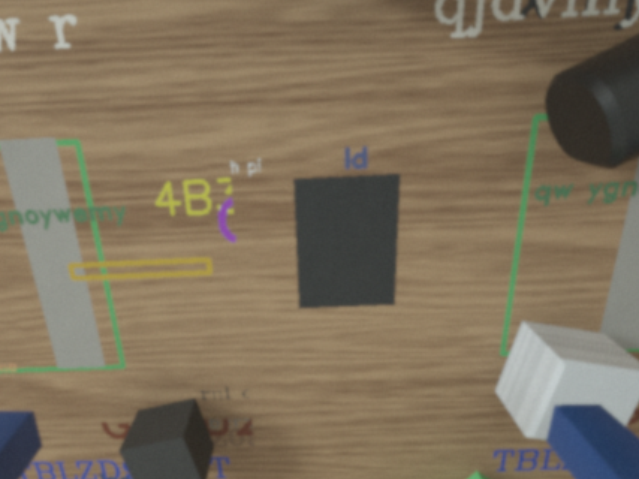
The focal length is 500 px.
For the jaws to reach the charger near [629, 96], they need to travel 7.7 cm to the right, 6.2 cm up and 4.0 cm forward.
For the jaws to reach the cube near [168, 449], they need to travel 4.1 cm to the left, 5.0 cm down and 5.3 cm forward.
For the jaws to reach point [223, 160], they need to travel 2.1 cm to the left, 4.3 cm up and 7.5 cm forward.
For the fingers to line up with the cube near [567, 376], the hand should shift 8.3 cm to the right.
For the fingertips to be even with the cube near [567, 376], the arm must advance 4.6 cm.
